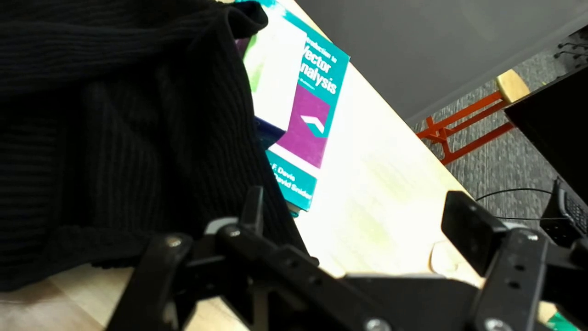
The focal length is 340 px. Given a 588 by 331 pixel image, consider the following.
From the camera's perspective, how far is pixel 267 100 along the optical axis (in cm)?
28.7

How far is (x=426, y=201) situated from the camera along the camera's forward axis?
440 millimetres

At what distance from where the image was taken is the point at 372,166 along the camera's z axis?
0.412 meters

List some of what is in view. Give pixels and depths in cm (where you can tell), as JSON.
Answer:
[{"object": "orange-legged stool", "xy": [463, 124]}, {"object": "cloth", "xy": [138, 138], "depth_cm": 25.2}]

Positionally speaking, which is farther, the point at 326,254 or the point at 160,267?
the point at 326,254

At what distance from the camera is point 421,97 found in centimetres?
134.8

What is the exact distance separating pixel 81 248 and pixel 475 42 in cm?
127.5

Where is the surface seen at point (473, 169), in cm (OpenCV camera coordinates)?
(129.3, 2.7, 243.5)

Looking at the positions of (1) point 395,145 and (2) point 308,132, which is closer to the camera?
(2) point 308,132

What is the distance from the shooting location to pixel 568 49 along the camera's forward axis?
4.841m

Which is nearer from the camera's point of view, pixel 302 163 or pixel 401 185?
pixel 302 163

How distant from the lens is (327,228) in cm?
34.1

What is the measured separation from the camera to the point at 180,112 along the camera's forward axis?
26.4 cm

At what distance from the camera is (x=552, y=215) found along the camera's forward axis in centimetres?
131.4

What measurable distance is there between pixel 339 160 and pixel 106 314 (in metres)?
0.262

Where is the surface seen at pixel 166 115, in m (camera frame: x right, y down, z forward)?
(-0.099, -0.039, 0.261)

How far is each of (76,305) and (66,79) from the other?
0.489 feet

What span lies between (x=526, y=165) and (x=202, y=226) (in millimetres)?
3483
